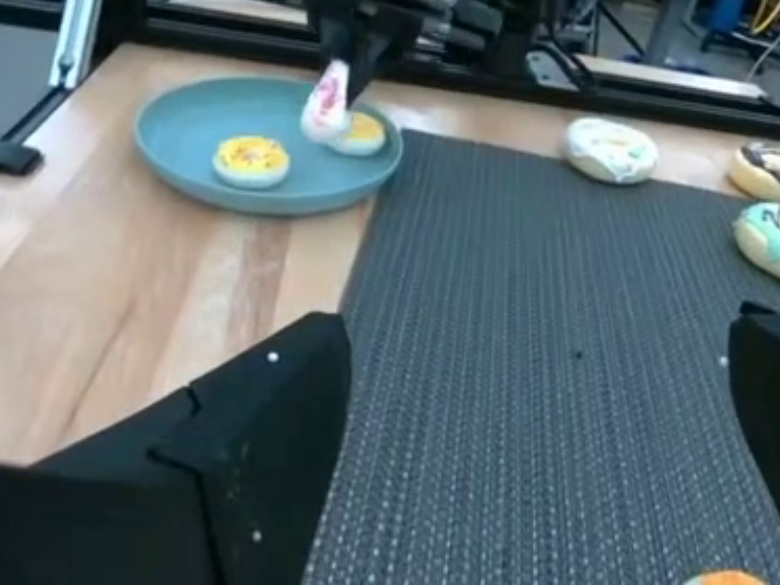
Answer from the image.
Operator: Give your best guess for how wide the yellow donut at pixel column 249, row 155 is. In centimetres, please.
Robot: 4.6 centimetres.
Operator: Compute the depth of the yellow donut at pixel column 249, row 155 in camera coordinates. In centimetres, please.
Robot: 45.0 centimetres.
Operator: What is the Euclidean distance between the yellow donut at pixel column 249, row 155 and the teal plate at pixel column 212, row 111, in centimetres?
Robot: 9.3 centimetres.
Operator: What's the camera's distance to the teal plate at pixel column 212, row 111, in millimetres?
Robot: 517 millimetres.
